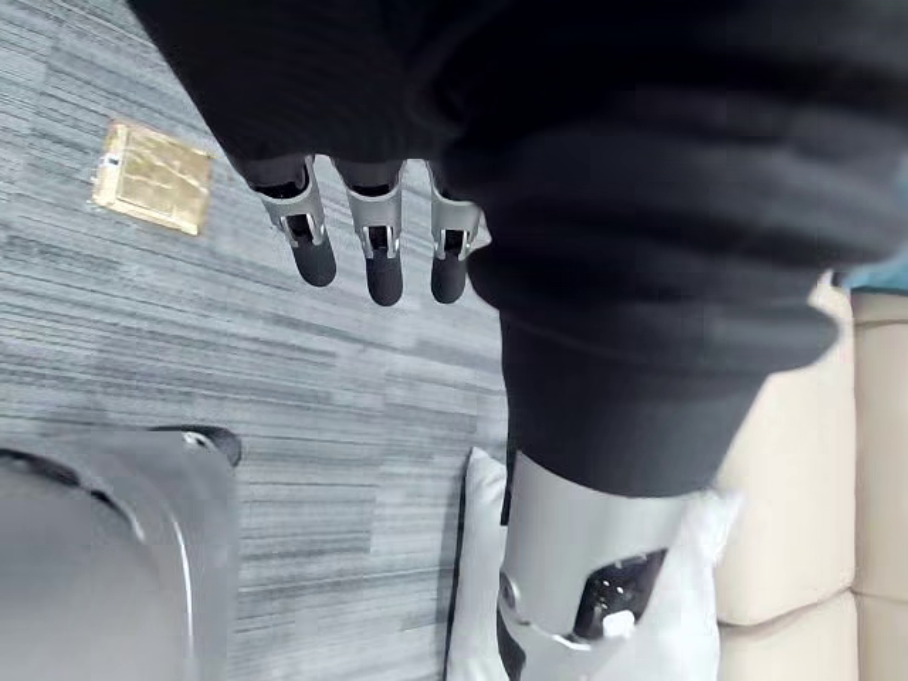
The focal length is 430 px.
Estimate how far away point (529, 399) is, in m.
0.08
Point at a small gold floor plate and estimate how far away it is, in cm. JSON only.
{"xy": [153, 175], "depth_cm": 50.5}
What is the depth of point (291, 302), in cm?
59.1
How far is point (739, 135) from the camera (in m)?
0.05
